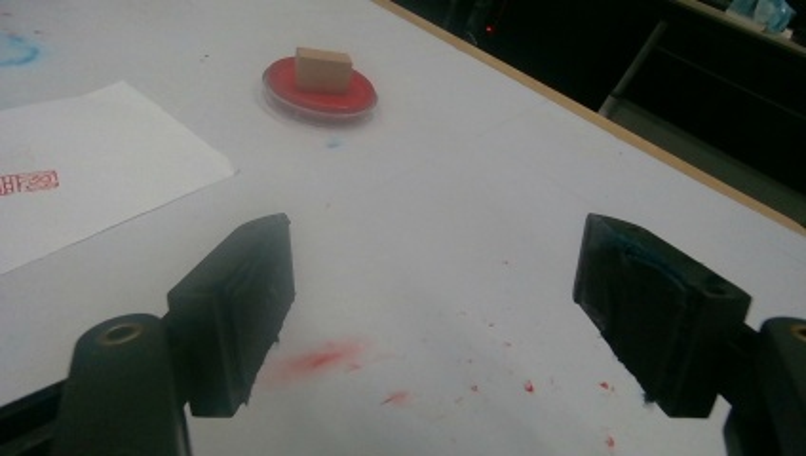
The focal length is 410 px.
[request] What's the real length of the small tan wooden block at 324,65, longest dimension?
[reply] 3.6 centimeters
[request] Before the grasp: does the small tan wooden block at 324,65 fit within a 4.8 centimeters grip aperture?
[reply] yes
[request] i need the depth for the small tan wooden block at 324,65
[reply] 26.9 centimeters
